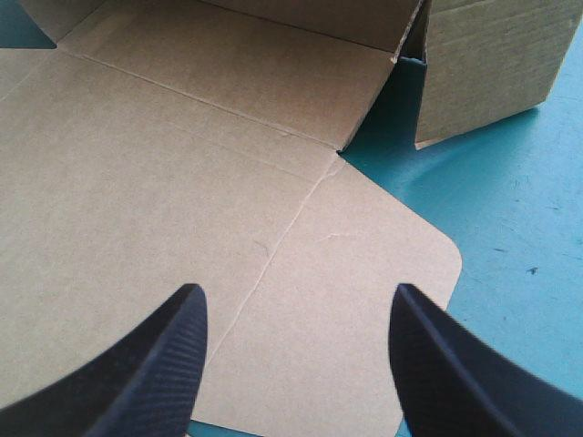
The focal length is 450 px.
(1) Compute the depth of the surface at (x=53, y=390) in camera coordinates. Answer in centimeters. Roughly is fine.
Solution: 7 centimeters
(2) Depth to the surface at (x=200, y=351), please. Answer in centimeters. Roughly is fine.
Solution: 11 centimeters
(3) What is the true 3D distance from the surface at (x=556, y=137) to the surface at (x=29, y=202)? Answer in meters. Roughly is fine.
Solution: 0.34 meters
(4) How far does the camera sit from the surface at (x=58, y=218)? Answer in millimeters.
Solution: 294 millimeters
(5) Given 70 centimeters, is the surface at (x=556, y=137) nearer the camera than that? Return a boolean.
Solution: true
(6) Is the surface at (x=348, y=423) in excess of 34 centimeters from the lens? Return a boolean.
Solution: false
